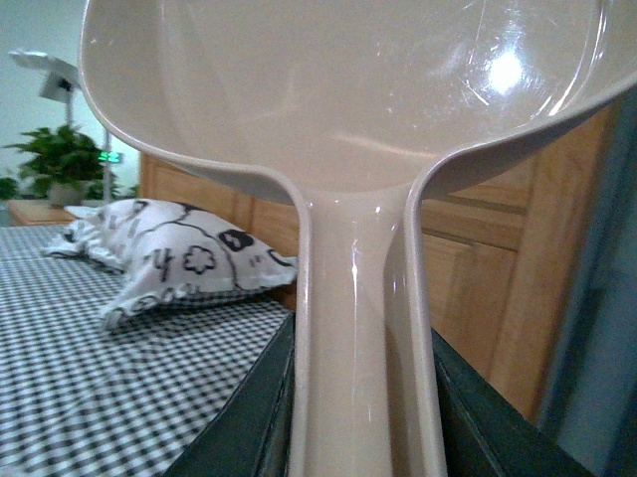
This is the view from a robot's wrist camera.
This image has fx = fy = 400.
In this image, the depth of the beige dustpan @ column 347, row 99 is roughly 17.5 centimeters.
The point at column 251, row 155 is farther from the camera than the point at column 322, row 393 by 9.4 centimeters.
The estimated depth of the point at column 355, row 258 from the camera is 10.1 centimeters.
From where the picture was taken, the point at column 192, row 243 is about 78.6 centimeters away.
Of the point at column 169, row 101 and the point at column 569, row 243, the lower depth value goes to the point at column 169, row 101.
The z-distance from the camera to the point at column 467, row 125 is 16.0 centimeters.
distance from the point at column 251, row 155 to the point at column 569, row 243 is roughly 55.5 centimeters
